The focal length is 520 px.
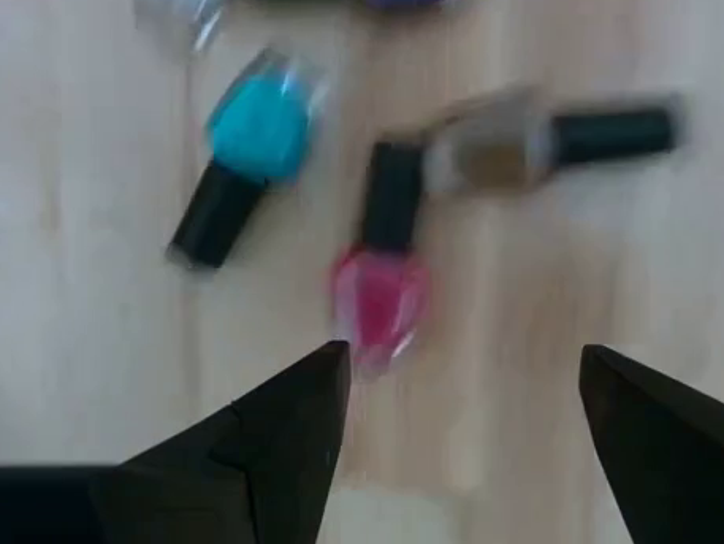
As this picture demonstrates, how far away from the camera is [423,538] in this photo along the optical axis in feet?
0.517

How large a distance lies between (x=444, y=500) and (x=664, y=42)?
0.146 metres

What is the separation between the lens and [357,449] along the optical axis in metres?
0.158

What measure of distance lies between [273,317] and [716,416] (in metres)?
0.119

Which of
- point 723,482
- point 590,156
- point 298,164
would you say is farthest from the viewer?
point 298,164

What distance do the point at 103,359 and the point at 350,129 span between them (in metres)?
0.107

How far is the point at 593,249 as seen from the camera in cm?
13.8

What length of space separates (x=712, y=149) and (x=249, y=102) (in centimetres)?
12.5

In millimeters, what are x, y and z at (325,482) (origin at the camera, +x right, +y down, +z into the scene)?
(-6, 37, 91)

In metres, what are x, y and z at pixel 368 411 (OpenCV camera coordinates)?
(0.002, 0.042, 0.156)

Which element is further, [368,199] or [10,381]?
[10,381]

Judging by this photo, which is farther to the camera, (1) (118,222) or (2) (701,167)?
(1) (118,222)

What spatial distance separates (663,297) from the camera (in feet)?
0.445

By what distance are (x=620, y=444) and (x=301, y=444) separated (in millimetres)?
54

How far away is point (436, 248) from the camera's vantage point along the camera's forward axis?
0.480 feet

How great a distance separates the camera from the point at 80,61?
6.31 inches

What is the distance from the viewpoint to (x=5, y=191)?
6.68 inches

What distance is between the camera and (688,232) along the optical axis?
132 millimetres

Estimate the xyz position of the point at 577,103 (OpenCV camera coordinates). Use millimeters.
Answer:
(59, -46, 135)

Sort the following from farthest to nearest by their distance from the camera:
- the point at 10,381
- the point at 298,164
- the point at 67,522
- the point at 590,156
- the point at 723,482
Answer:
the point at 10,381
the point at 298,164
the point at 590,156
the point at 723,482
the point at 67,522

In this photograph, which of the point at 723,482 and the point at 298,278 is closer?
the point at 723,482

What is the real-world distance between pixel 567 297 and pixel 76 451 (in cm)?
16.4

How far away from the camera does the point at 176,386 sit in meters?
0.167
